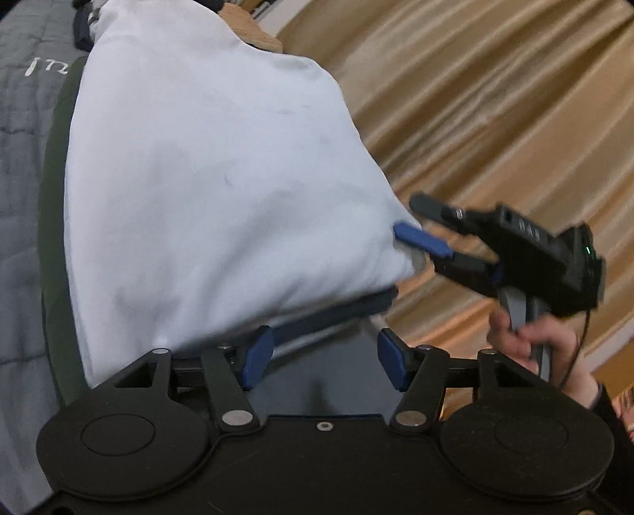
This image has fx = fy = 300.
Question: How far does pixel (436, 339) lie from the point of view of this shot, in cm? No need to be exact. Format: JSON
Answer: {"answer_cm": 91}

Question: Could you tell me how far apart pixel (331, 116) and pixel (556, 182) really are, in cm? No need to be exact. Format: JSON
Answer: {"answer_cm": 82}

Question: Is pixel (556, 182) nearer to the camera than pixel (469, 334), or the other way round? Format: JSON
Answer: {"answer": "pixel (556, 182)"}

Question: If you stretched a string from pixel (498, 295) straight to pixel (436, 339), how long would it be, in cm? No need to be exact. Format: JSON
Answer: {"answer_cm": 75}

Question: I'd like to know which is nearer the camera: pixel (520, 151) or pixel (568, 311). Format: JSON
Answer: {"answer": "pixel (568, 311)"}

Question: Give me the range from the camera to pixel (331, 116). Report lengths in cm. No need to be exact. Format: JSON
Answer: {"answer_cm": 25}

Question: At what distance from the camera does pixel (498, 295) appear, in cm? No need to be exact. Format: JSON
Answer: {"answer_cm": 23}

